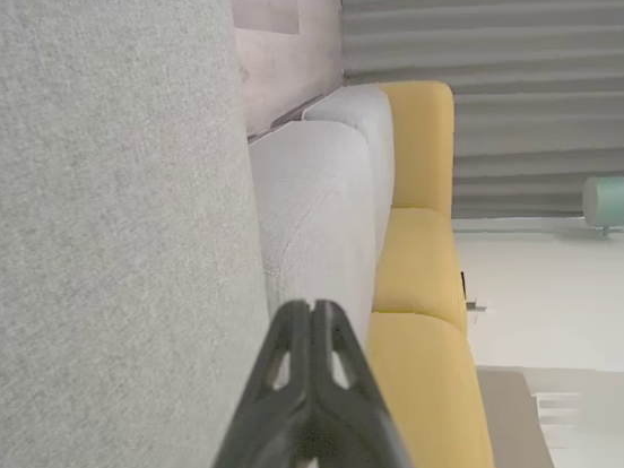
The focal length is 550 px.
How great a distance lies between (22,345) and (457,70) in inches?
140.40

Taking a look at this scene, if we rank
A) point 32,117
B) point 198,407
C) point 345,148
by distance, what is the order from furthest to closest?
point 345,148
point 198,407
point 32,117

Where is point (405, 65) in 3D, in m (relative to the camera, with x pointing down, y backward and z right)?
(-1.031, -3.470, 0.569)

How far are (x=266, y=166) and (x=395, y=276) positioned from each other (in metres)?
1.123

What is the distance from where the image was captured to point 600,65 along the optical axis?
330.3 centimetres

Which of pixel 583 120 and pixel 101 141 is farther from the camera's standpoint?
pixel 583 120

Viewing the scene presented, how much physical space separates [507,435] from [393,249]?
34.04 inches

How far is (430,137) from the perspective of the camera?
2.765 m

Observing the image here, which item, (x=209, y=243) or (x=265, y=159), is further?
(x=265, y=159)

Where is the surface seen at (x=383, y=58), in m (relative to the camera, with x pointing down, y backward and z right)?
(-1.074, -3.474, 0.438)

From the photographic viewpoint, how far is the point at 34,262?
0.162 metres

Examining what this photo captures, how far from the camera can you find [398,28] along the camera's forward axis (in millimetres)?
3414

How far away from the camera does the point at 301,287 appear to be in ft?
2.232

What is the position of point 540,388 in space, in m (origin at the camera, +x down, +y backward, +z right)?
(0.554, -1.948, 0.820)

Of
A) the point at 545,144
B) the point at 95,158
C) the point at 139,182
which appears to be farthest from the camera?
the point at 545,144

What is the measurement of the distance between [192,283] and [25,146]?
12.2 centimetres

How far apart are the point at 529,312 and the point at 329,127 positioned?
1.409 metres

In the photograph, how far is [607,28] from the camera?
324.3 cm

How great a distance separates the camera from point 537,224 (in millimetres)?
3530

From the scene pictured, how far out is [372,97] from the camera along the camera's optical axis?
2.383 meters

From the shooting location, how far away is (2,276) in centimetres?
15.0

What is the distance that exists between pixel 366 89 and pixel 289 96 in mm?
621

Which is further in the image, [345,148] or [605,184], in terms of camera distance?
[605,184]
